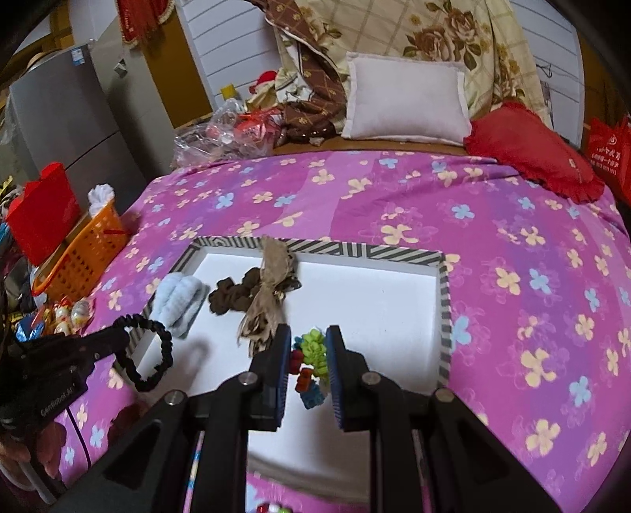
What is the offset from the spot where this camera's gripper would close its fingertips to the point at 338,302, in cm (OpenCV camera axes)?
(3.3, -0.3, 11.4)

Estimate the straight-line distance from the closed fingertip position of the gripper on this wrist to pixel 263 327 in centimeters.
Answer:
9.4

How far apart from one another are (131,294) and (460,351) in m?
0.46

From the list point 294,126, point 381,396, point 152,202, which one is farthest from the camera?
point 294,126

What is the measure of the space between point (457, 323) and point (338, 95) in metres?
0.77

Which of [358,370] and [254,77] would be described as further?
[254,77]

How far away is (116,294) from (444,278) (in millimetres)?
496

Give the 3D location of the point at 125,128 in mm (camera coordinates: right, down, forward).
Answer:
(-1256, -988, 1116)

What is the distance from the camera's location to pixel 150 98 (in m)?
0.94

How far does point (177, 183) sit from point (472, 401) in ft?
2.73

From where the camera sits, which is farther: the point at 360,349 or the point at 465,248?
the point at 465,248

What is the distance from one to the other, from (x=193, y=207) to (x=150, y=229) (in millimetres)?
122

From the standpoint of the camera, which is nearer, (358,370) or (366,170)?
(358,370)

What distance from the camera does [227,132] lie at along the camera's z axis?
75.2cm

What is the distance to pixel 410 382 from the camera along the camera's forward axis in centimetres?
17.2

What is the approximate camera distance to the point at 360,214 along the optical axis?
1.062 ft

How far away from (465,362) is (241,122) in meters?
0.92

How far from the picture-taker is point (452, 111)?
1.608ft

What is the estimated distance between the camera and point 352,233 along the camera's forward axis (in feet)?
1.02

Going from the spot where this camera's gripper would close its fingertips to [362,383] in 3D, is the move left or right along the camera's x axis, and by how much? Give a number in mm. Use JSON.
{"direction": "right", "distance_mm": 18}

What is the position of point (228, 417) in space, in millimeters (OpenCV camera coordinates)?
(-21, 41, 56)

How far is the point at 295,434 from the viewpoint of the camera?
166 millimetres

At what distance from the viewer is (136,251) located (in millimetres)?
448

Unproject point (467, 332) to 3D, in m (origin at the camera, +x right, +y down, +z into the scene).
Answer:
(0.154, 0.059, 0.185)

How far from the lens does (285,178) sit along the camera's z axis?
47.1cm

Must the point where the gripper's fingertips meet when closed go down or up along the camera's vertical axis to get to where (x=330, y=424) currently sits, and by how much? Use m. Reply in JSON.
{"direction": "down", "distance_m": 0.088}

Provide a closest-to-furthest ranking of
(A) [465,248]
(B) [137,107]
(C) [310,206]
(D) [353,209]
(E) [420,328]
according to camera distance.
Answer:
(E) [420,328], (A) [465,248], (D) [353,209], (C) [310,206], (B) [137,107]
